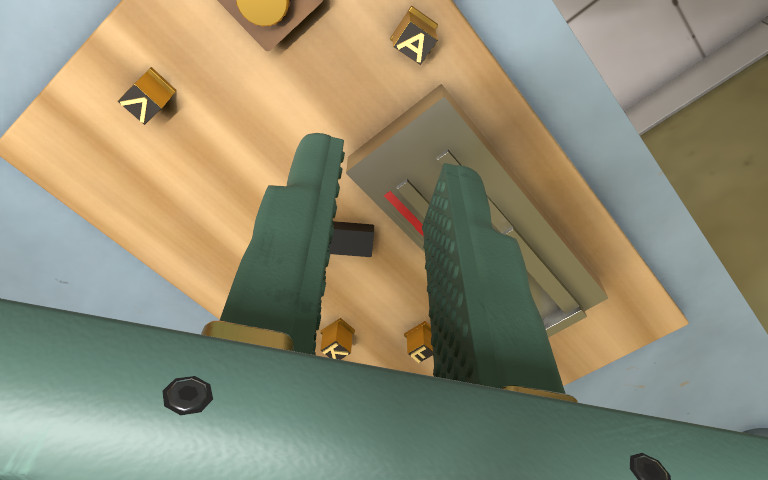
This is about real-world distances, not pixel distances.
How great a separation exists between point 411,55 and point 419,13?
0.025 metres

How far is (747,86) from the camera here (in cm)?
100.3

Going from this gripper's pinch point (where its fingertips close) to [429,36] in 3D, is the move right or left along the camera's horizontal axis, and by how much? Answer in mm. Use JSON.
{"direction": "right", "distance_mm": 22}

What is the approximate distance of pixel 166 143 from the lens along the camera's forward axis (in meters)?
0.344

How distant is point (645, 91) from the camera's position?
116.3 cm

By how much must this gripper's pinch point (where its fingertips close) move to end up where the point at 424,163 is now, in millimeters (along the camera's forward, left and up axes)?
(176, -22, 28)

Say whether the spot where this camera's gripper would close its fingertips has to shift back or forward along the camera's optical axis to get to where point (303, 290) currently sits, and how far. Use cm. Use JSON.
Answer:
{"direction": "back", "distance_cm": 5.7}

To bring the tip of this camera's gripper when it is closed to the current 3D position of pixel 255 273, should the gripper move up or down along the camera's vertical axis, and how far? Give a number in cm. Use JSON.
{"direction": "down", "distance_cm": 2.0}

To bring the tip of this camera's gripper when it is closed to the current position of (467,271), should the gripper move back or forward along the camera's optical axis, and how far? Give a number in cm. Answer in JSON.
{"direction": "back", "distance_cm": 4.1}

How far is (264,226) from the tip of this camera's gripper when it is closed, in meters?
0.052

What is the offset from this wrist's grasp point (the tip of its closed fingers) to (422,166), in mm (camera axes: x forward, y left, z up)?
(178, -21, 27)

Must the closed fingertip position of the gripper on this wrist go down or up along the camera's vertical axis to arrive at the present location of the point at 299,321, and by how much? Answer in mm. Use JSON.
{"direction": "down", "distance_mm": 27}

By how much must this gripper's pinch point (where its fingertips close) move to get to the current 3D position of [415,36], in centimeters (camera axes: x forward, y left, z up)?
(13.3, -1.5, 8.5)

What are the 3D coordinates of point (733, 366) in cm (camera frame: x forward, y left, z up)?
(46.6, -27.8, -10.1)

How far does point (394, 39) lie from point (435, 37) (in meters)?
0.021

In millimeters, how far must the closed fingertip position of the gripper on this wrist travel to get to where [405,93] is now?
187

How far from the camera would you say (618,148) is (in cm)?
35.8

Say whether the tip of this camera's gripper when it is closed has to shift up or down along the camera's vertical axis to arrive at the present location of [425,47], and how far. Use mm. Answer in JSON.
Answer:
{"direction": "up", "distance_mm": 81}

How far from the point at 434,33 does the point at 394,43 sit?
22 millimetres

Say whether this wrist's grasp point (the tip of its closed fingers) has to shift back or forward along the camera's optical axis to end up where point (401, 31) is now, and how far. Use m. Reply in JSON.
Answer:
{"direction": "forward", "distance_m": 0.136}
